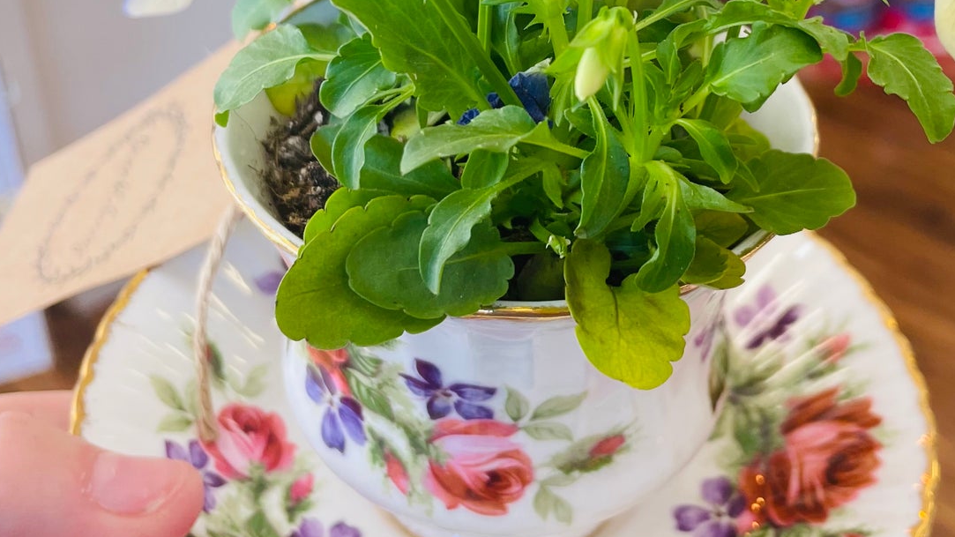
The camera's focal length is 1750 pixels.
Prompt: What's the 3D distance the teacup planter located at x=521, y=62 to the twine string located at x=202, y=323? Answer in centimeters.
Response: They're about 8.6cm apart.

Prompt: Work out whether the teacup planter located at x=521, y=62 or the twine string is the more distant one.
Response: Farther: the twine string

